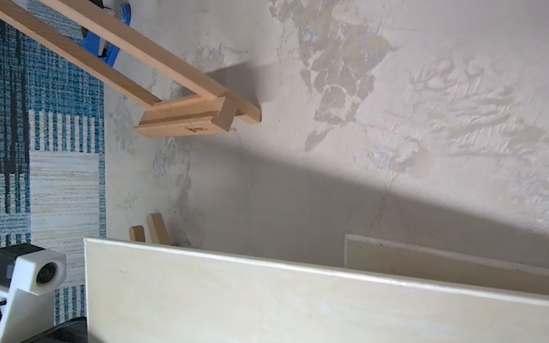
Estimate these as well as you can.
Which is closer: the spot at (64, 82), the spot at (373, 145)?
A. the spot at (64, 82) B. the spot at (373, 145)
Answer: B. the spot at (373, 145)
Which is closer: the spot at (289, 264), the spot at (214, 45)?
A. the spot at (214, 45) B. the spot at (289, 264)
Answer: B. the spot at (289, 264)
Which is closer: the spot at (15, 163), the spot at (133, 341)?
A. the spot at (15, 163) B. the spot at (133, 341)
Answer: B. the spot at (133, 341)
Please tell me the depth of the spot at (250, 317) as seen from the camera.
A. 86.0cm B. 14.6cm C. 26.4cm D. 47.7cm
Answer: C. 26.4cm
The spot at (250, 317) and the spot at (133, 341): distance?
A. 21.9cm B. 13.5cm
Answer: B. 13.5cm
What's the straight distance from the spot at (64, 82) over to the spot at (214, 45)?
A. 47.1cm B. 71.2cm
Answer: A. 47.1cm
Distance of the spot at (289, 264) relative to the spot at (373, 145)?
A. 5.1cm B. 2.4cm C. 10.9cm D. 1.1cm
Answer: C. 10.9cm
